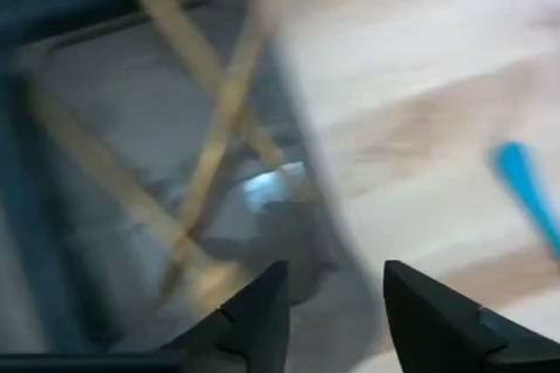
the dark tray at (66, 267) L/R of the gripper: Left
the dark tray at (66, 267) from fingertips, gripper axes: Left 13.0 cm, down 3.5 cm, forward 7.1 cm
